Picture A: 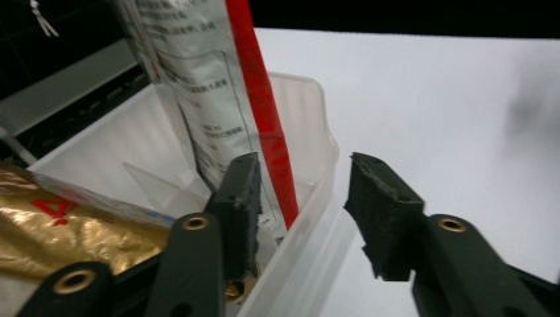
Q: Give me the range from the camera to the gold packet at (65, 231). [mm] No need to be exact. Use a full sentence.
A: The z-distance from the camera to the gold packet at (65, 231) is 102 mm.
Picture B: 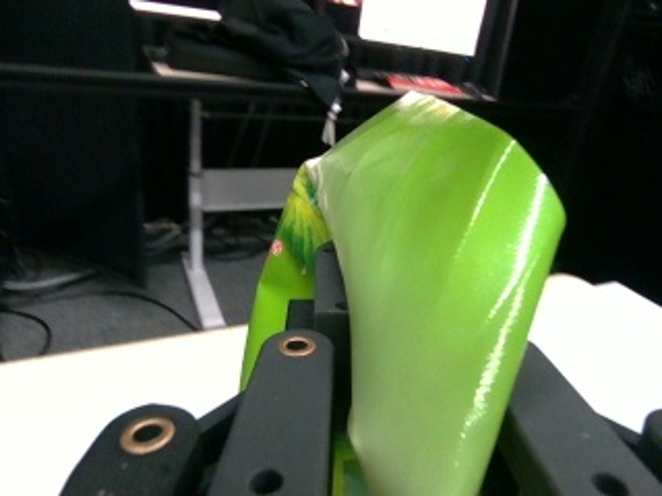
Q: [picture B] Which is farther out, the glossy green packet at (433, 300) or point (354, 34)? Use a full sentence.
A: Of the glossy green packet at (433, 300) and point (354, 34), the one sitting further away is point (354, 34).
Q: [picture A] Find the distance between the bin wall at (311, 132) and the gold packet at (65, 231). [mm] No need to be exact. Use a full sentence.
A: The bin wall at (311, 132) and the gold packet at (65, 231) are 156 mm apart.
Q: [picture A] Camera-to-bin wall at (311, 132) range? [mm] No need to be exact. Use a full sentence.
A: Seen from the camera, the bin wall at (311, 132) lies at a depth of 213 mm.
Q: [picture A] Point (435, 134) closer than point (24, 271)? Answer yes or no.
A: No
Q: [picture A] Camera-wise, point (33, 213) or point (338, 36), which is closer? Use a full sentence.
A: Of point (33, 213) and point (338, 36), the camera is closer to point (33, 213).
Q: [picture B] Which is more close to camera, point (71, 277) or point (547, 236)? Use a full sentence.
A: Of point (71, 277) and point (547, 236), the shallower in depth is point (547, 236).
